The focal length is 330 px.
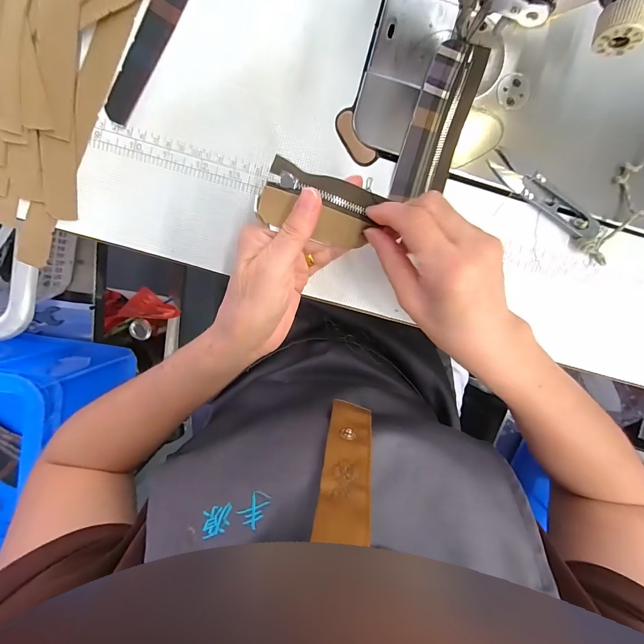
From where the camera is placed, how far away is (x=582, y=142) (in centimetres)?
28.7

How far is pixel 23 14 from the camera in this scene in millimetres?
221

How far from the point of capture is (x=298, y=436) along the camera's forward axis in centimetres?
23.0

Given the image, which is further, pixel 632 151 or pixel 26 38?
pixel 632 151

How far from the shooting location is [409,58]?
0.26 m

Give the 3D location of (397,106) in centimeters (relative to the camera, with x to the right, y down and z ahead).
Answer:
(5.8, -16.6, 25.8)

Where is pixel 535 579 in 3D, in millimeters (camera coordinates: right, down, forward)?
(115, 139, 180)

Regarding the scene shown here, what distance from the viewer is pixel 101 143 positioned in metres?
0.25

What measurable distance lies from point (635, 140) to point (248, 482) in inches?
15.45

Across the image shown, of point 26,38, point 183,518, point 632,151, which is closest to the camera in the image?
point 183,518

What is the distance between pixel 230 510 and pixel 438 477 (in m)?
0.13

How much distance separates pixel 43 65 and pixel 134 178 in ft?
0.28

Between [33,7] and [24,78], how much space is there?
45mm

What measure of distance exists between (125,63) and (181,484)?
30.4 centimetres

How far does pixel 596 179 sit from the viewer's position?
279 mm

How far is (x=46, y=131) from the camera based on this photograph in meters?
0.24

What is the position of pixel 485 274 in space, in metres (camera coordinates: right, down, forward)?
(0.088, -0.026, 0.181)

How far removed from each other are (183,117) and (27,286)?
10.92 inches

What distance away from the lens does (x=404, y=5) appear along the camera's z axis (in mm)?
252

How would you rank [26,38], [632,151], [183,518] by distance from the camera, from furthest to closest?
[632,151], [26,38], [183,518]

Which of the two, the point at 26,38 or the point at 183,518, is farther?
the point at 26,38

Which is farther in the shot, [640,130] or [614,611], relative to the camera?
[640,130]

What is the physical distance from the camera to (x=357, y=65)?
0.26 m
